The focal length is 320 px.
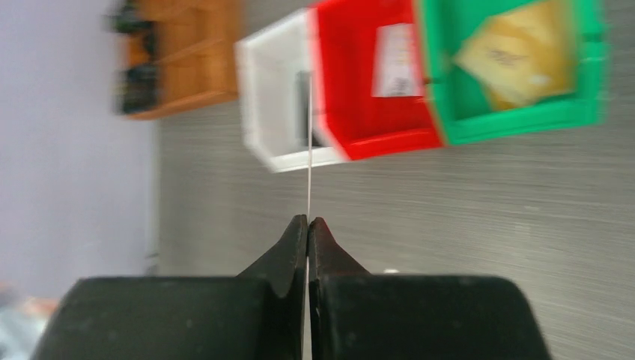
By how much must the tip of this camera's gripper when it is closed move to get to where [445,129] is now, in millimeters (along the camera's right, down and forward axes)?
(130, -71, 161)

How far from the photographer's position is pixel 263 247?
53.4 centimetres

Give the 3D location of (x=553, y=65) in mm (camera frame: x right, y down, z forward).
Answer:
(220, -108, 294)

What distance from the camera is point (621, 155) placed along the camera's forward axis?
0.27 meters

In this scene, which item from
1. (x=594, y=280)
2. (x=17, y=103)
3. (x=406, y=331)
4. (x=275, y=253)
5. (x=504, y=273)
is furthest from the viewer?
(x=17, y=103)

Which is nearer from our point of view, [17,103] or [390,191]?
[390,191]

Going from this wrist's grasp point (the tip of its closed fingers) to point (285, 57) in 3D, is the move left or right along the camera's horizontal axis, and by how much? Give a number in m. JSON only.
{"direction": "left", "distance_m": 0.037}

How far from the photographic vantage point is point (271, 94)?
460 millimetres

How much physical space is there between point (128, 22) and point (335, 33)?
50.0 cm

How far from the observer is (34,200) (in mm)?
642

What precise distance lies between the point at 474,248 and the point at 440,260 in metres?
0.04

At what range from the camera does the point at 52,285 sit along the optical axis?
681 millimetres

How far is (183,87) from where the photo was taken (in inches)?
24.92

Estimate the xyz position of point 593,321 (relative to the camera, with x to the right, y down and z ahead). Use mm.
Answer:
(253, 124, 290)

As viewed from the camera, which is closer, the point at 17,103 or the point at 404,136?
the point at 404,136

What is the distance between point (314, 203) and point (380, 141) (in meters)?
0.15

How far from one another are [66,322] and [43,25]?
83.7 cm

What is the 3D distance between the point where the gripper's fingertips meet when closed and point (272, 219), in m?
0.38

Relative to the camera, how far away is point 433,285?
3.3cm

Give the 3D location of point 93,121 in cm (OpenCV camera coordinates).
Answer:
(-48.5, -13.8, 70.6)

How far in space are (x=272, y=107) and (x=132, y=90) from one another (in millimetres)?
365

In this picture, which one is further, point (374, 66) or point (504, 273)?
point (374, 66)

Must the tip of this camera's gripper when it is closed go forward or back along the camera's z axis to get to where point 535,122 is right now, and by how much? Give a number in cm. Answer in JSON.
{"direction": "forward", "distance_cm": 13.2}

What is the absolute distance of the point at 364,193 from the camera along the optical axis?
0.42 m

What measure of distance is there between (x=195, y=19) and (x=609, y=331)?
70.1 cm

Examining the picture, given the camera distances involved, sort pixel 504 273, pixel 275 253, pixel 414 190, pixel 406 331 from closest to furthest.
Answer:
1. pixel 406 331
2. pixel 275 253
3. pixel 504 273
4. pixel 414 190

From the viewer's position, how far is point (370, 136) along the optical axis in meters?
0.41
